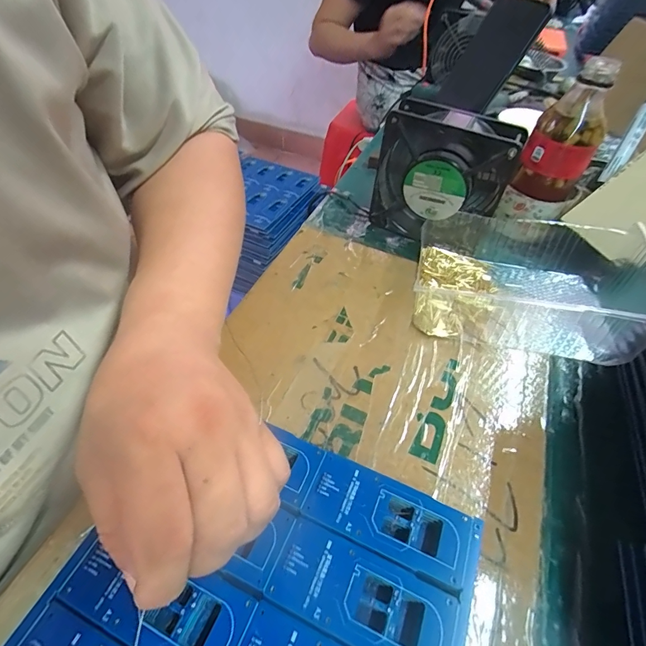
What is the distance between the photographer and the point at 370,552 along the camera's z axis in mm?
201

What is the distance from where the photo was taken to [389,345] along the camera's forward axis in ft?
1.03

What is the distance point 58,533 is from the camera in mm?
214

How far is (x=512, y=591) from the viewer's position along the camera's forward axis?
8.17 inches

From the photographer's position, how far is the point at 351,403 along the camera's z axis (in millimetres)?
278

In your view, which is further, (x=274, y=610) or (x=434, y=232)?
(x=434, y=232)

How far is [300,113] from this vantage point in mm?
1533

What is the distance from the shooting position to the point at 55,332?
0.22 meters

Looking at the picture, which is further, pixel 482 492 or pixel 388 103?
pixel 388 103

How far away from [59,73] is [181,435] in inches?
6.91

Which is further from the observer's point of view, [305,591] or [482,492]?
[482,492]

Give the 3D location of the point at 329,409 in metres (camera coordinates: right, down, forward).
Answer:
(0.005, 0.063, 0.274)

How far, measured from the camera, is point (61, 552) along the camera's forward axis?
0.693ft

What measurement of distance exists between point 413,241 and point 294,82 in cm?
132.6

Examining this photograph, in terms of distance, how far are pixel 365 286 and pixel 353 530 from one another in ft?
0.70

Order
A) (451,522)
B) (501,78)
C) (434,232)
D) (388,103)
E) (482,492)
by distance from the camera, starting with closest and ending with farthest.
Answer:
(451,522) → (482,492) → (434,232) → (501,78) → (388,103)

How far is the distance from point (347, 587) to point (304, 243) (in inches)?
11.76

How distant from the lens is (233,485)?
160mm

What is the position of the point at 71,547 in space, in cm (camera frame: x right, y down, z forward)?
(-14.2, 12.7, 21.3)

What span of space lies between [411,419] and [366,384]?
4.1 cm

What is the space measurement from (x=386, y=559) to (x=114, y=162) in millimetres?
301

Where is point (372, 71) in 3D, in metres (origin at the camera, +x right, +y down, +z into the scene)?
(0.141, -0.716, 1.076)

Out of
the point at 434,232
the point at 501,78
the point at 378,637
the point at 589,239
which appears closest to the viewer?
the point at 378,637
